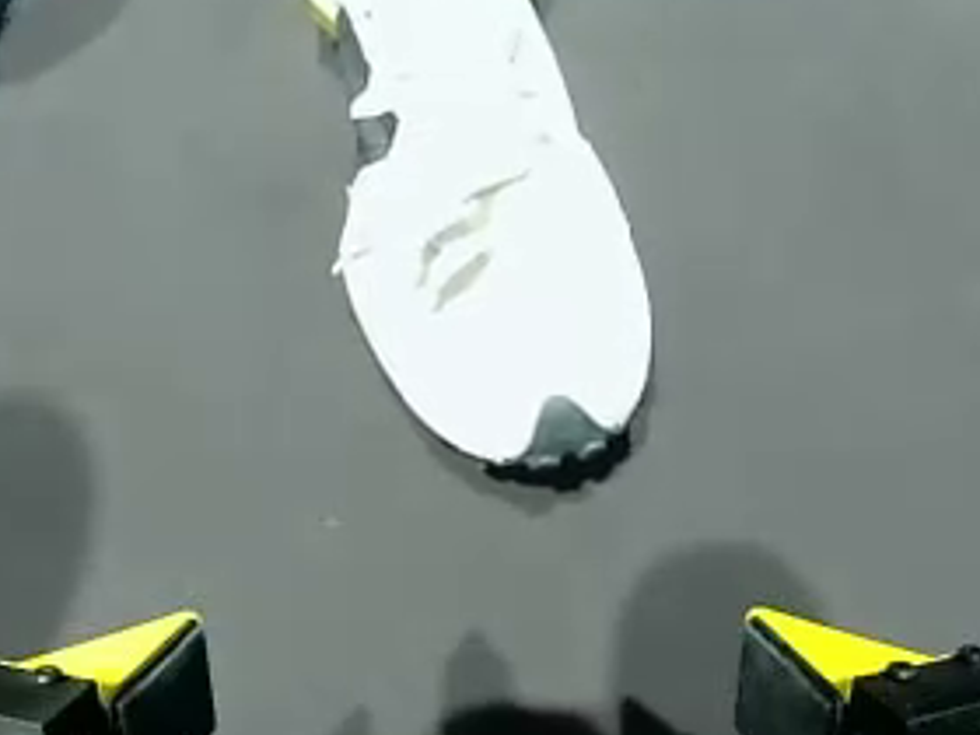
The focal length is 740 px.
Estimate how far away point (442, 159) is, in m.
0.245
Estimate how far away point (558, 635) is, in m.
0.241
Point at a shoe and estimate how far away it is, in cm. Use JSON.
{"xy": [495, 281], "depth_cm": 23.8}
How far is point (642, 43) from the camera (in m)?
0.358
